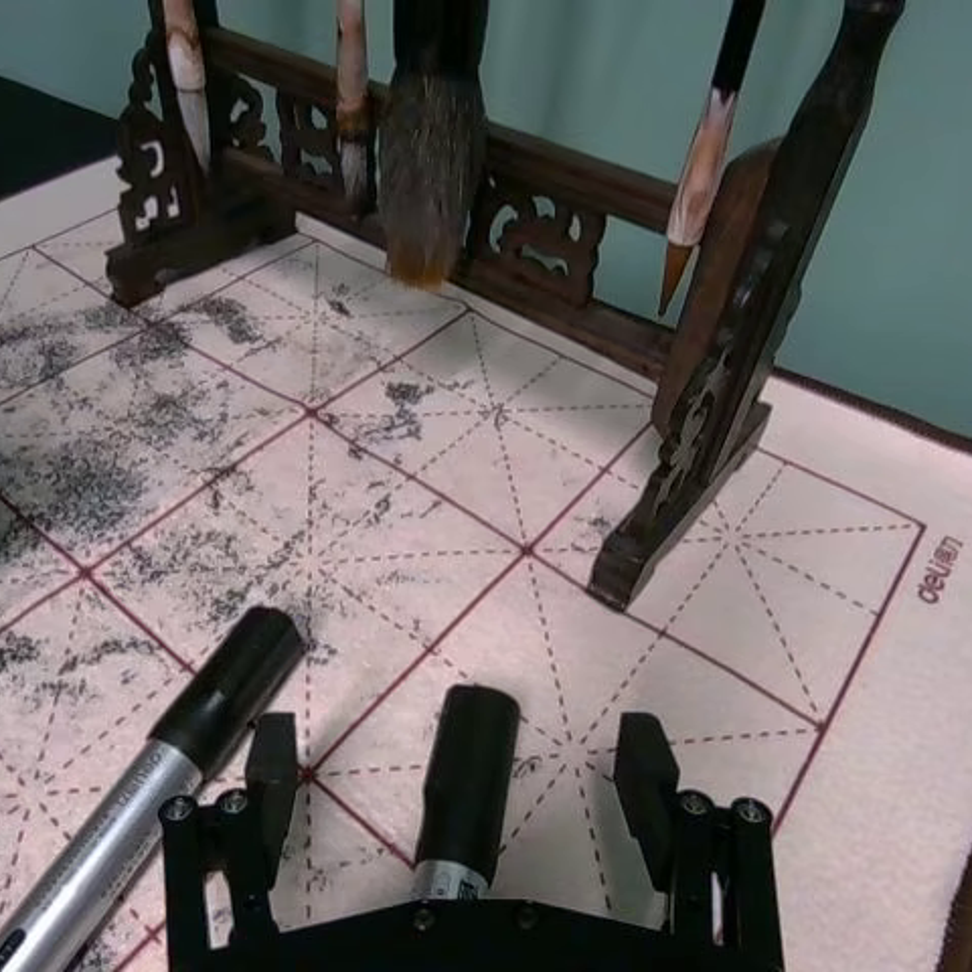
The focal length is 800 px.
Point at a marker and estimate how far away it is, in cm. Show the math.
Location: (456, 811)
Endpoints: (423, 787), (507, 800)
Span in the image = sqrt((507 - 423)^2 + (800 - 787)^2) = 85 px
Actual span: about 2.0 cm
Distance from the camera = focal length * actual span / span in the image = 800 * 2.0 / 85 = 18.8 cm
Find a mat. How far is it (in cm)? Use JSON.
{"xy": [792, 610], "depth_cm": 24.6}
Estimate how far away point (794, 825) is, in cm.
20.0
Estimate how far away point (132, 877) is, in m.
0.188
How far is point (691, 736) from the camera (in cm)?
21.7
